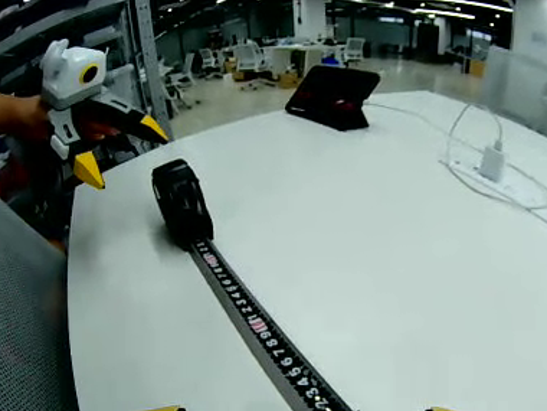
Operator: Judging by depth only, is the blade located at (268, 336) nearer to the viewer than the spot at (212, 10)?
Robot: yes
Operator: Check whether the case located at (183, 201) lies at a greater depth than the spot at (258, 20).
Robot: no
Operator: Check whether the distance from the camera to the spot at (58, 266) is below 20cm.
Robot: no
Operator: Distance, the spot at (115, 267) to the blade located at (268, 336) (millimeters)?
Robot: 203mm
